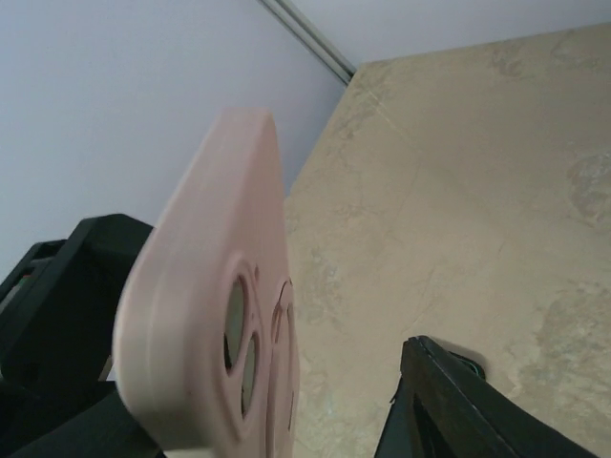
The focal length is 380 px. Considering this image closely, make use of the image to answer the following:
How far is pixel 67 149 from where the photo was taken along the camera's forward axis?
55.3 centimetres

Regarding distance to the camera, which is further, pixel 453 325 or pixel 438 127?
pixel 438 127

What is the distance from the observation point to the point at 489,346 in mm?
341

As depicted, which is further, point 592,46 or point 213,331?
point 592,46

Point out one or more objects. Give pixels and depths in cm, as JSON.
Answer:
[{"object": "pink phone case", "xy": [196, 296], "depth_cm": 5.1}]

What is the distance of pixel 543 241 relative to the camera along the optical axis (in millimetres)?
346

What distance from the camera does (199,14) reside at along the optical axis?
0.599 metres

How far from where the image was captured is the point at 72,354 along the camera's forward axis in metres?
0.132

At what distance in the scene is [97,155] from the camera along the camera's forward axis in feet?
1.890

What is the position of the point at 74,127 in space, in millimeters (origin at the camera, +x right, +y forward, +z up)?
(-343, 551, 148)

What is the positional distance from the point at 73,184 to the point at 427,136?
1.740ft

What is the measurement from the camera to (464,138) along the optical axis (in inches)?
18.31

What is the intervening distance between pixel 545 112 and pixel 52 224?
680 millimetres

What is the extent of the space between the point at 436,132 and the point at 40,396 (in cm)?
50.0

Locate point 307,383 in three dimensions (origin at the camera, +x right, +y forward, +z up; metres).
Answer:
(0.003, 0.478, -0.200)

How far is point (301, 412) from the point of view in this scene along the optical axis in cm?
46.5

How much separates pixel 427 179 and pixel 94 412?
18.55 inches

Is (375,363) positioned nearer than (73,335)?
No
